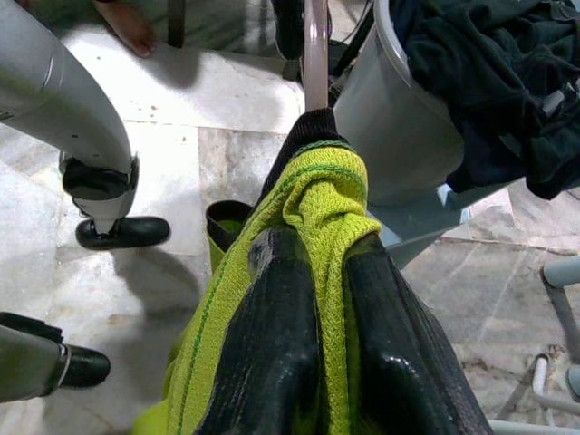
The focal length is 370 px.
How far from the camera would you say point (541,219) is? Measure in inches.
49.5 inches
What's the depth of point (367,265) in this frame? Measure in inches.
2.7 inches
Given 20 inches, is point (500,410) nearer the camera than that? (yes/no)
No
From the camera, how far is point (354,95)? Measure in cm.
59.8 centimeters
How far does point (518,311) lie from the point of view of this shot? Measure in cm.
108.7 centimeters
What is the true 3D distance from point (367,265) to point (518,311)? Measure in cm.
125.1 centimeters
